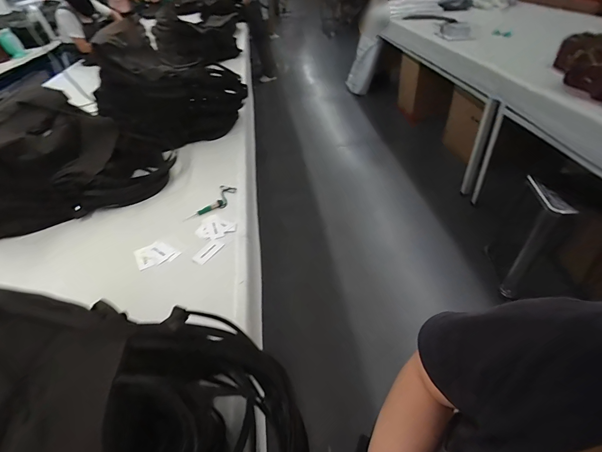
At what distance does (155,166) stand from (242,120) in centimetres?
48.7

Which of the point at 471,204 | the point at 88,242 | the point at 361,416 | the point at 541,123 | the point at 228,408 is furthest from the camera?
the point at 471,204

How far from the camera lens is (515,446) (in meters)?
0.195

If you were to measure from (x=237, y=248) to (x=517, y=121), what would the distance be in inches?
82.14

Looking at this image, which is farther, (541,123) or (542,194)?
(541,123)

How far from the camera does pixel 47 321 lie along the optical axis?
44.2cm

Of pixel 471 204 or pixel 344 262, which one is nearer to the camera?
pixel 344 262

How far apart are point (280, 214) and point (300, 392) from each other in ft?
5.620

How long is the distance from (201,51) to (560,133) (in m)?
2.270

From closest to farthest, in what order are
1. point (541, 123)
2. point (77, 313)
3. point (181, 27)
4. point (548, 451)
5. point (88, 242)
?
point (548, 451) → point (77, 313) → point (88, 242) → point (541, 123) → point (181, 27)

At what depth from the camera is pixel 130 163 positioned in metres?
1.161

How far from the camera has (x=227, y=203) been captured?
3.292 feet

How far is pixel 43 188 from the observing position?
35.51 inches

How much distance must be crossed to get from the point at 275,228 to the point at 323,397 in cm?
169.8

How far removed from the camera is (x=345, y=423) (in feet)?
4.003

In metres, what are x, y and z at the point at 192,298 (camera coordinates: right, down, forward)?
(-0.258, 0.172, 0.756)

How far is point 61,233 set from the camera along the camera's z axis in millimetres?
1076

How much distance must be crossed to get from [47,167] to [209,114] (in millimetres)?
596

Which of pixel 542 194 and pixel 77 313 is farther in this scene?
pixel 542 194

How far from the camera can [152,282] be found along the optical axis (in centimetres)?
78.4

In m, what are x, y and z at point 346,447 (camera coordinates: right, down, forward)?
(0.169, 0.825, 1.187)

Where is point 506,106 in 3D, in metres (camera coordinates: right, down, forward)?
(1.337, -0.776, 2.064)

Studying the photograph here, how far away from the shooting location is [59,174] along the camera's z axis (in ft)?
3.142
